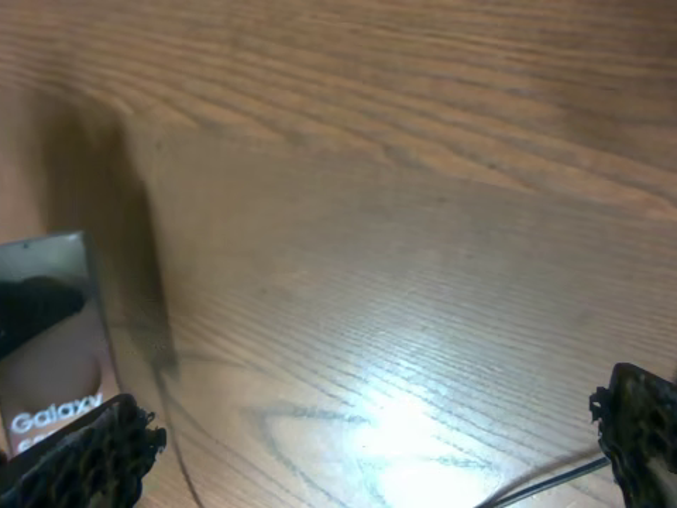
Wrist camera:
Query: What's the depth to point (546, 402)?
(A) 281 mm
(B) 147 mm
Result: A
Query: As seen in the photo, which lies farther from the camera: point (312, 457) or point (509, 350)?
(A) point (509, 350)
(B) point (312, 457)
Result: B
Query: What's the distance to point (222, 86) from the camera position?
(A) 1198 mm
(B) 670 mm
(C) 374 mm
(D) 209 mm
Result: C
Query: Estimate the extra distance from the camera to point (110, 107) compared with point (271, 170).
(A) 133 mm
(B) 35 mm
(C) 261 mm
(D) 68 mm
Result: D
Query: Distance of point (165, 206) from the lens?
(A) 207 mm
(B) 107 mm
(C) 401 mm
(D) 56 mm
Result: C
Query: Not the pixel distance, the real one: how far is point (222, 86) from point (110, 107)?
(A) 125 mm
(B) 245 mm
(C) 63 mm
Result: A
